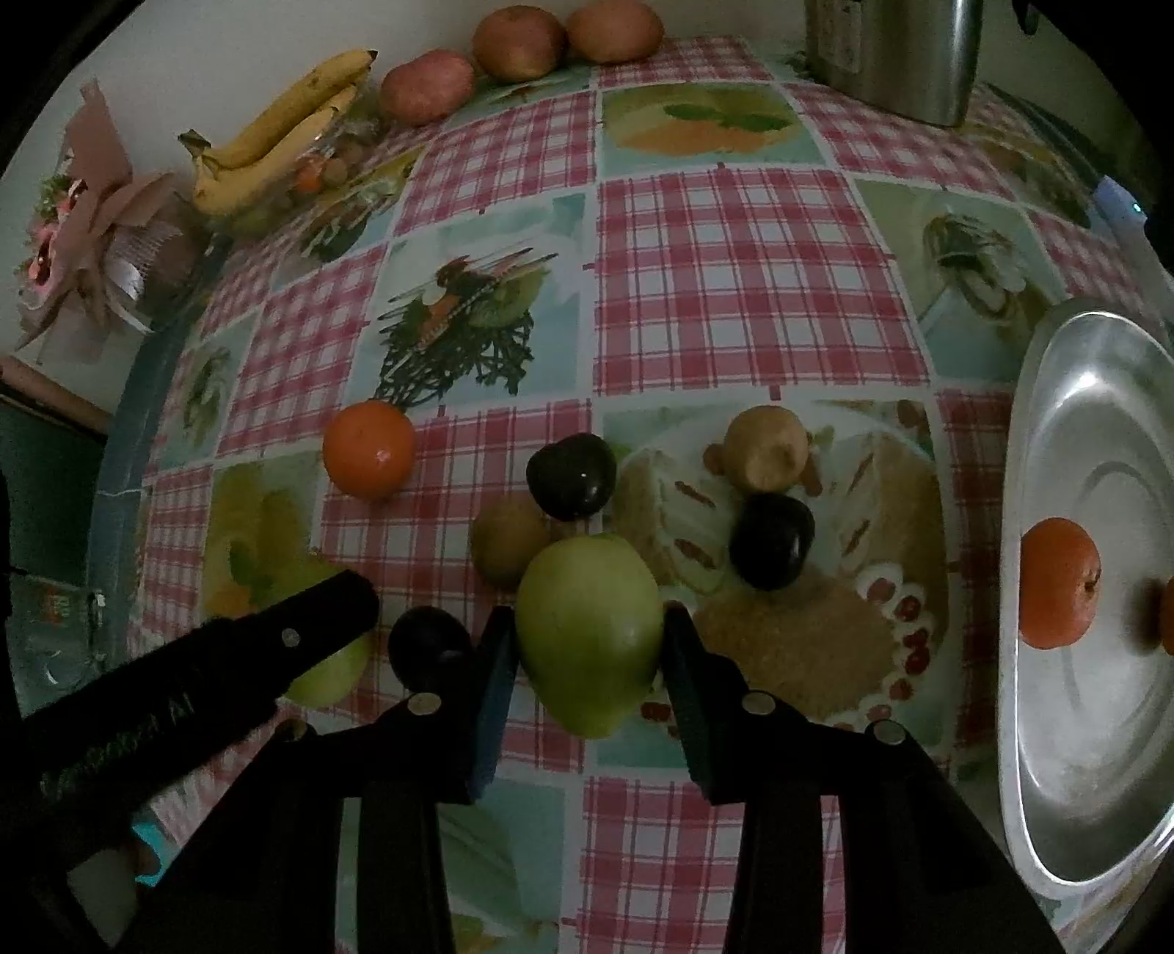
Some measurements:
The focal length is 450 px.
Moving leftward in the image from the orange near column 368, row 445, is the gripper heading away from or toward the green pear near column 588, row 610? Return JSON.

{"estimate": "away from"}

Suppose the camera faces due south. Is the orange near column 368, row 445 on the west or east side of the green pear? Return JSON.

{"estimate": "east"}

